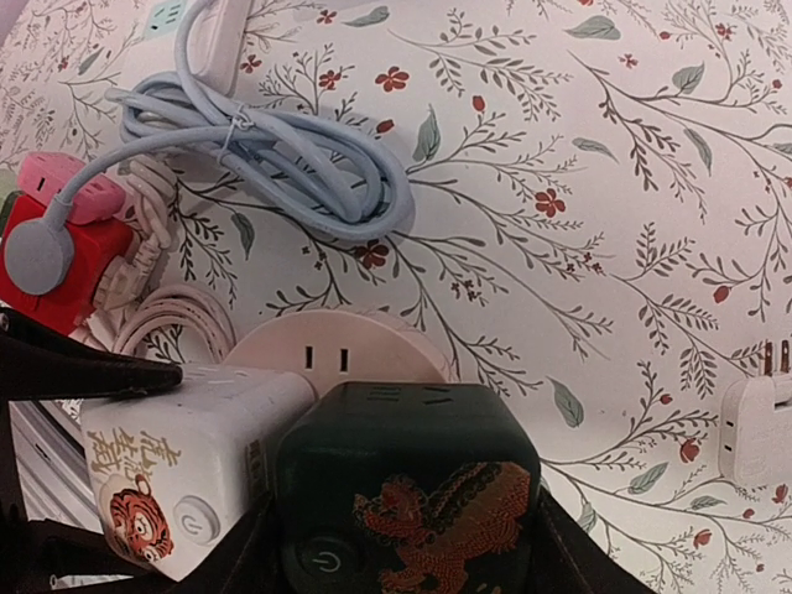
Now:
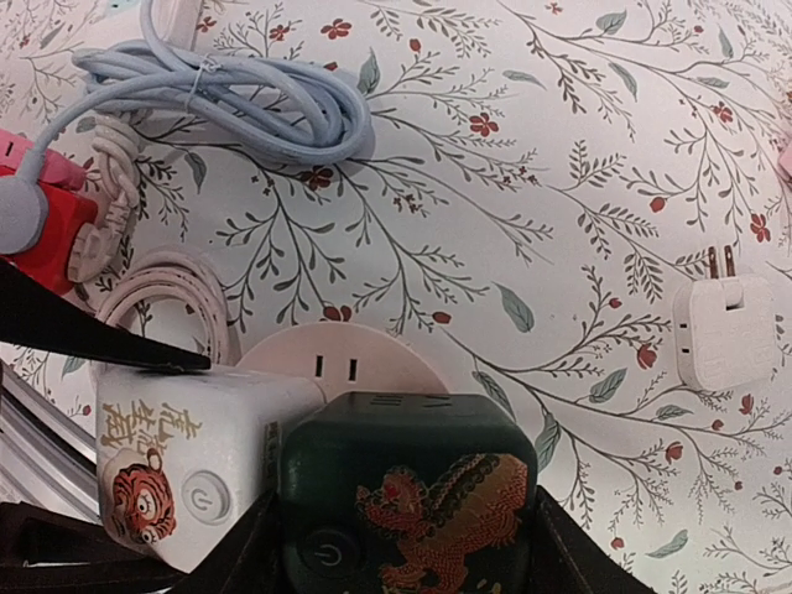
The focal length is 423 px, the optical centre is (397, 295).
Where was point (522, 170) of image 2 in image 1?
[587, 256]
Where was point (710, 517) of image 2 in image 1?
out of view
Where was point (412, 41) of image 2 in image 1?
[475, 98]
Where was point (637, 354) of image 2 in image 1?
[681, 449]
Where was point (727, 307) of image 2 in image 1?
[775, 405]
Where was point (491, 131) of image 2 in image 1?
[558, 211]
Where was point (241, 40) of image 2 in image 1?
[289, 86]
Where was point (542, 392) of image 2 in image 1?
[583, 483]
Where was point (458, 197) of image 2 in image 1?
[519, 285]
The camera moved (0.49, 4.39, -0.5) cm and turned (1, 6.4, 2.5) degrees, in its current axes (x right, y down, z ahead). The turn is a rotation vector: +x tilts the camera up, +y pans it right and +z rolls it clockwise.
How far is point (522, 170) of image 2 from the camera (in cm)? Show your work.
Match in image 1: (587, 256)
Lens distortion: too large to triangulate
Depth by eye ≈ 19.7 cm
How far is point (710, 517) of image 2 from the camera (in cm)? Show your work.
Match in image 1: out of view, so can't triangulate
Depth by eye ≈ 17.3 cm
